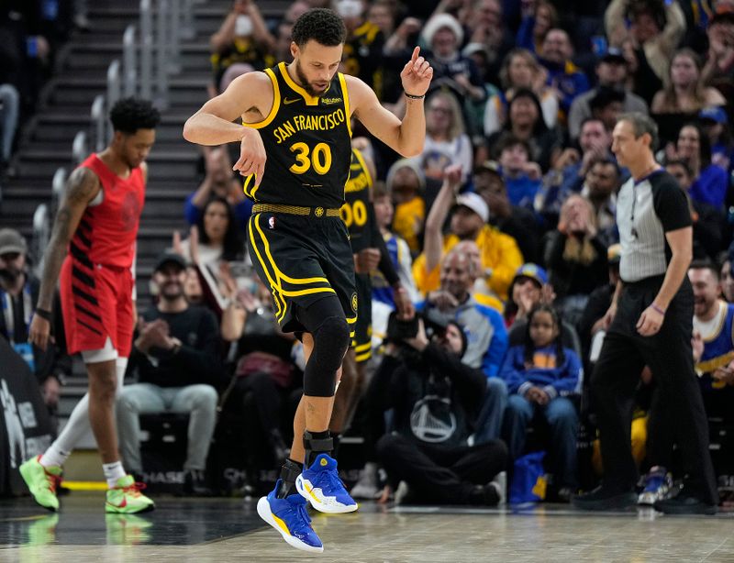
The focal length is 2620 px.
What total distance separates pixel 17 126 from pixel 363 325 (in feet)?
41.5

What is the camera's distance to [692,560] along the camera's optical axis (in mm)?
11166

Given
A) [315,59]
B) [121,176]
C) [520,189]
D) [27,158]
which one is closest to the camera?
[315,59]

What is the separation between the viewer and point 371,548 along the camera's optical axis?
479 inches

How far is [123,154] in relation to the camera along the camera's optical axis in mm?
16452

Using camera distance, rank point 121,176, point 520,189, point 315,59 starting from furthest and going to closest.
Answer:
point 520,189 > point 121,176 > point 315,59

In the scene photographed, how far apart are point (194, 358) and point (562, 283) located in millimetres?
3162

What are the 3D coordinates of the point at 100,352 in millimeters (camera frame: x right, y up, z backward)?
(-1632, -435, -16066)

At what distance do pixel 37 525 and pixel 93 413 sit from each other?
1.66 metres

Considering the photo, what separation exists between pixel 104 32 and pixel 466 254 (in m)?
12.6

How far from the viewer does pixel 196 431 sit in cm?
1938

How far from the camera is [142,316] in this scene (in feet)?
67.2

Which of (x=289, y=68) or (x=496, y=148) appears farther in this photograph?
(x=496, y=148)

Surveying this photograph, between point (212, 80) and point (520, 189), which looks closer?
point (520, 189)

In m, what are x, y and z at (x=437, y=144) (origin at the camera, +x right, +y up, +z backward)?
(0.66, 1.28, -24.57)

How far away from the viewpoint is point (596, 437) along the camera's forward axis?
18473mm

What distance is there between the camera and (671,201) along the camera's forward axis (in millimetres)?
16081

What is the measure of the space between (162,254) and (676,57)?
5888mm

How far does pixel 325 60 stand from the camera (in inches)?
462

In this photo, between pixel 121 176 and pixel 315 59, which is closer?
pixel 315 59

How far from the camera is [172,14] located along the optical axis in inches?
1156

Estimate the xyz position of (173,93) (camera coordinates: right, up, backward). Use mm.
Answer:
(-2143, 2092, -29122)

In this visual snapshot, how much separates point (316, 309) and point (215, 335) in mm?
8545
